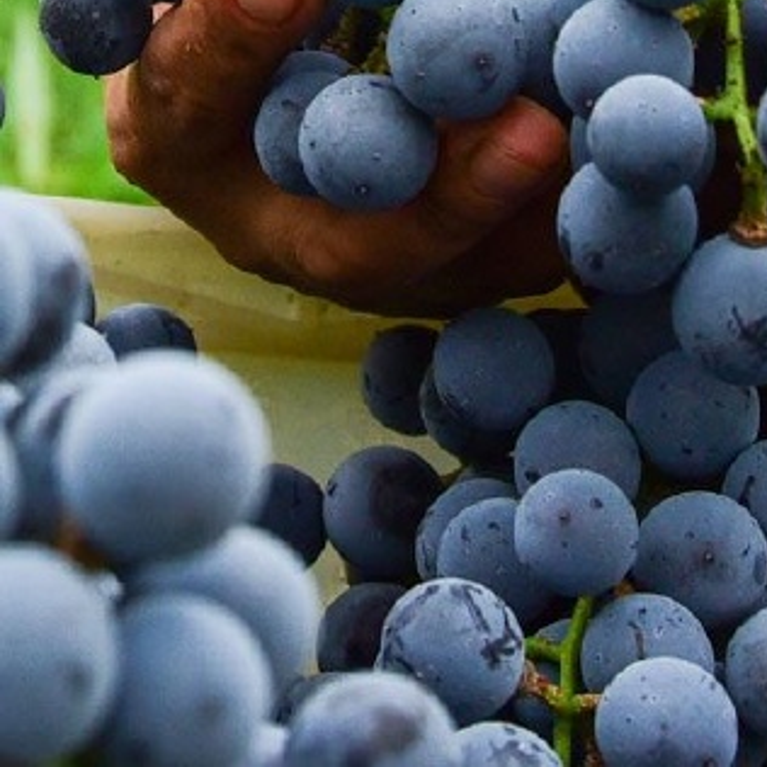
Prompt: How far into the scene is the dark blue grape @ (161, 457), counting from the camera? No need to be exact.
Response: roughly 10 inches

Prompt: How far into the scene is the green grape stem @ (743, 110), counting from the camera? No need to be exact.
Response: roughly 14 inches

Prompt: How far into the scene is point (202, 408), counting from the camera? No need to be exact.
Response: roughly 10 inches

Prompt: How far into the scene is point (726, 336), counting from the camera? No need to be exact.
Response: roughly 14 inches

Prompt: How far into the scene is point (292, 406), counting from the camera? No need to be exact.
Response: roughly 21 inches

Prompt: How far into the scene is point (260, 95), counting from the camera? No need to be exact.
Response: roughly 16 inches

